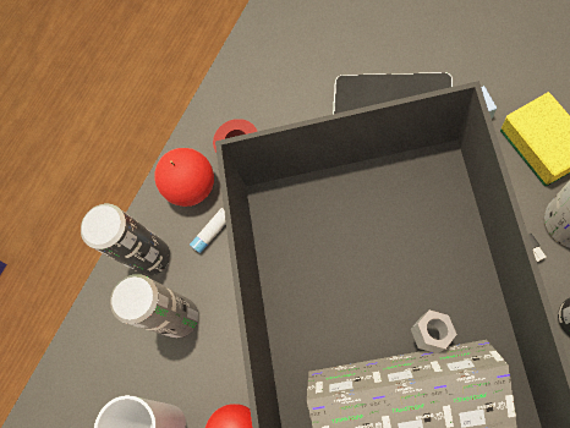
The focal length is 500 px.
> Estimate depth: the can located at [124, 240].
558 mm.
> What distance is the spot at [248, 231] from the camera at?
635 mm.
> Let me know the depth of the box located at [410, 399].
480 mm.
